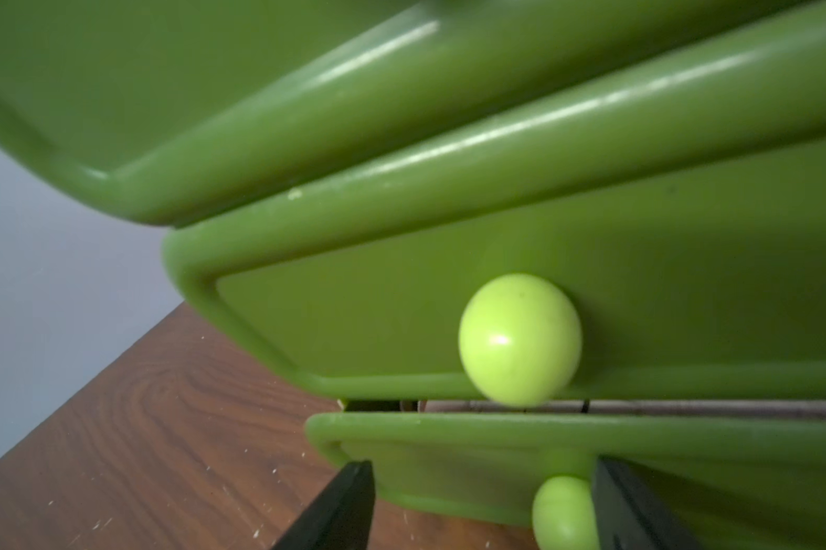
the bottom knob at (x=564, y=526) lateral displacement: 2.6cm to the right
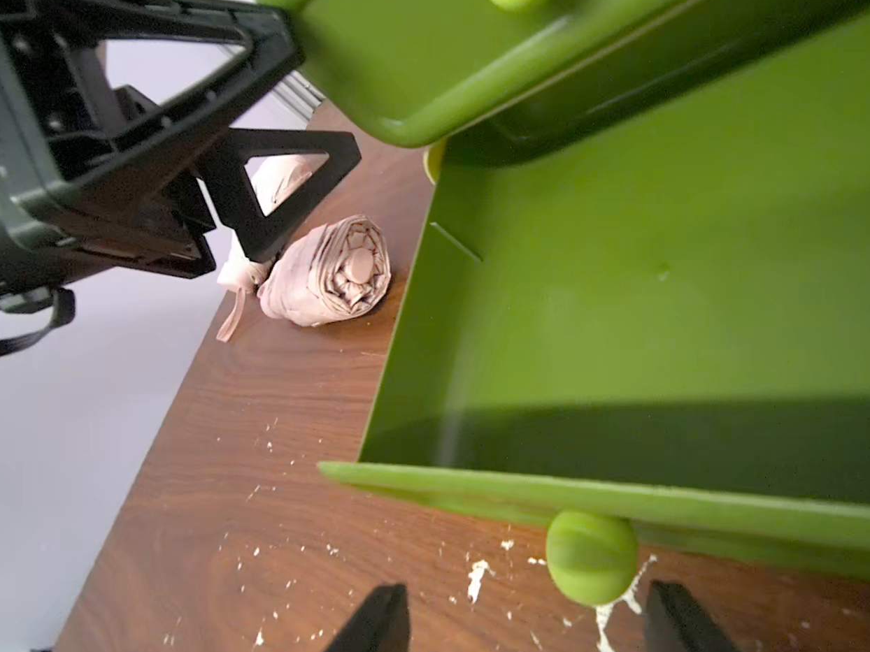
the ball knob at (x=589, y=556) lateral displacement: 2.0cm to the right
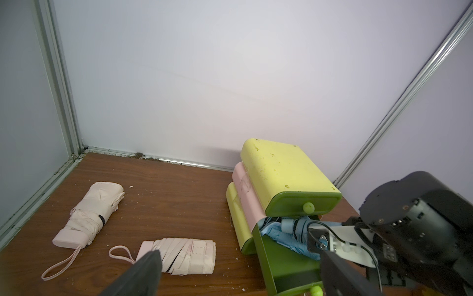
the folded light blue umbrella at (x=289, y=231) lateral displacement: 11.4cm to the right
